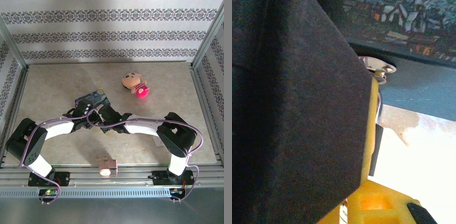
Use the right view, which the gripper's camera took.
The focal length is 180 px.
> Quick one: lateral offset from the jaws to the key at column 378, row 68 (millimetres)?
The left-right offset of the key at column 378, row 68 with respect to the end effector is 17 millimetres to the right.
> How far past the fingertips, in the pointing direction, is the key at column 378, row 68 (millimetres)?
Moving straight along its axis, the tool tip reaches the level of the key at column 378, row 68 after 20 millimetres.
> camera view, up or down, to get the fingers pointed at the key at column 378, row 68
To face the key at column 378, row 68 head-on, the arm should shift in its camera frame up.
